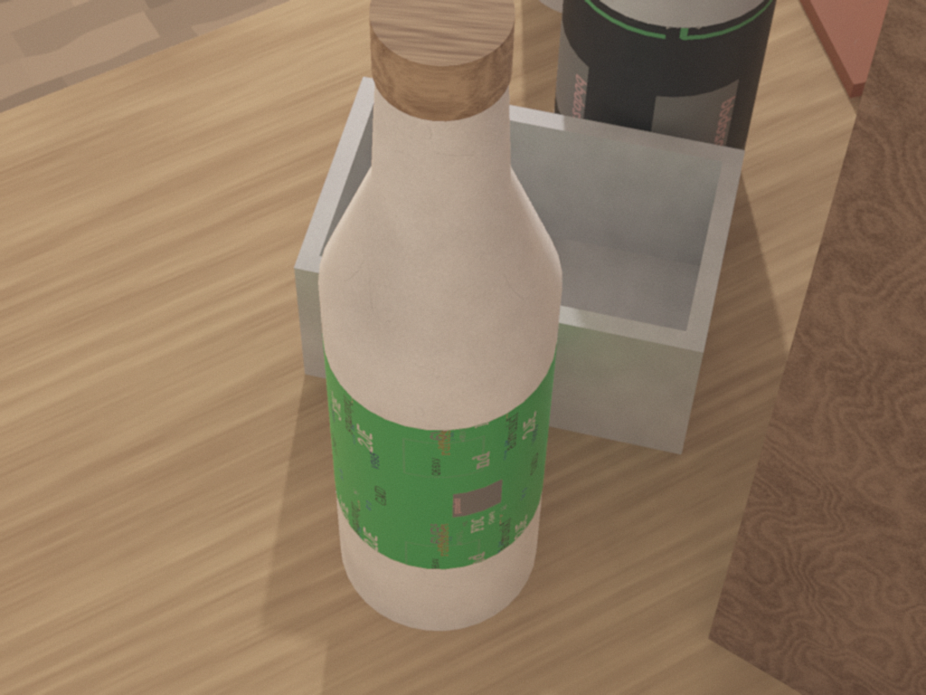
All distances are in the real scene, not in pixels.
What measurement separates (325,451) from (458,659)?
8.2 centimetres

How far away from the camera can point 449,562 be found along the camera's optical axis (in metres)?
0.528

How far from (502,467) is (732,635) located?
10.5cm

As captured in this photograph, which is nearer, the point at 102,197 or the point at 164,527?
the point at 164,527

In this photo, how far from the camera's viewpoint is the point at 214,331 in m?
0.623

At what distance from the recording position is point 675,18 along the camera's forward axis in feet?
1.829

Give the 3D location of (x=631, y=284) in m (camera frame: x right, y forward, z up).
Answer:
(0.056, 0.632, 0.021)

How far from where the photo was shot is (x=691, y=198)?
60.9 cm

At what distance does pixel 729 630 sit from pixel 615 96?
169 millimetres

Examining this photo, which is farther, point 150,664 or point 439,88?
point 150,664

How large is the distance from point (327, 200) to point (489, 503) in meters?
0.124

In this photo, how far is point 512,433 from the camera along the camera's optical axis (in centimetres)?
48.2

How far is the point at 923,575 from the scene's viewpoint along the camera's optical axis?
471mm

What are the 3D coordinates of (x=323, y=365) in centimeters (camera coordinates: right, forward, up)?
(-4.5, 60.7, -0.6)

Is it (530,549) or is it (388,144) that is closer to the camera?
(388,144)

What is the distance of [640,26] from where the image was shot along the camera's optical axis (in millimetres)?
563

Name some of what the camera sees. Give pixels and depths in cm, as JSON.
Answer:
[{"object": "bottle", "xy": [439, 328], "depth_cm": 44.0}]

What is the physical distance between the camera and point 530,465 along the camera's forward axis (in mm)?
507
